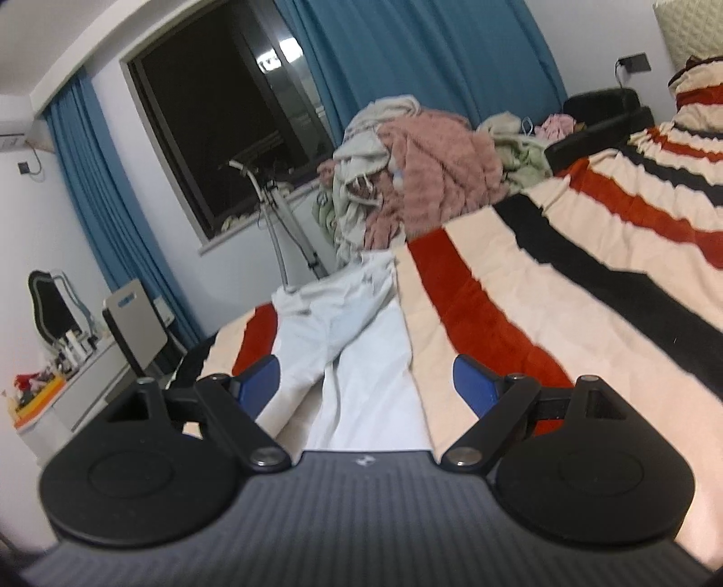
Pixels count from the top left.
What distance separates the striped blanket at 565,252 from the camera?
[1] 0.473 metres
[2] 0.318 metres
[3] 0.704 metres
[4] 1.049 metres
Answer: 1
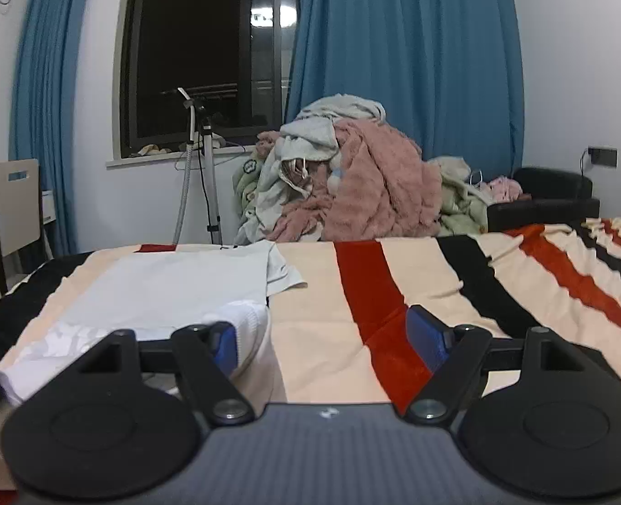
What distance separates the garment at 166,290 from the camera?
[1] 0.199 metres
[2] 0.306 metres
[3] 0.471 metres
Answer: 3
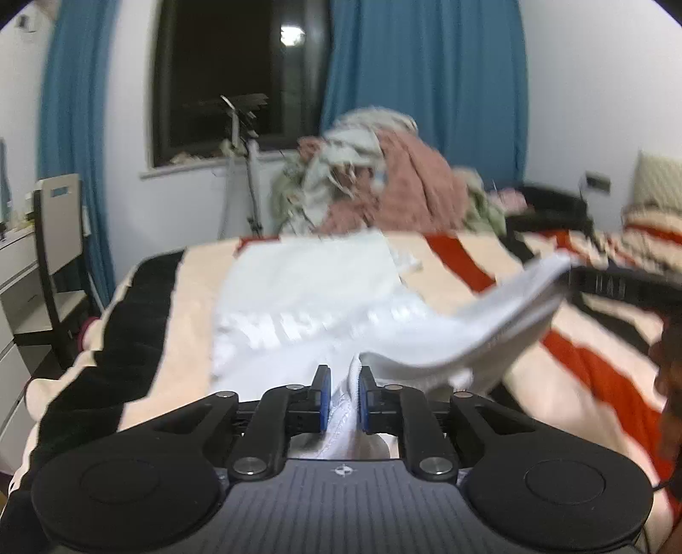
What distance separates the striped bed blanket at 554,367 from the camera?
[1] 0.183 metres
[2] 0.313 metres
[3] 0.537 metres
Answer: 2
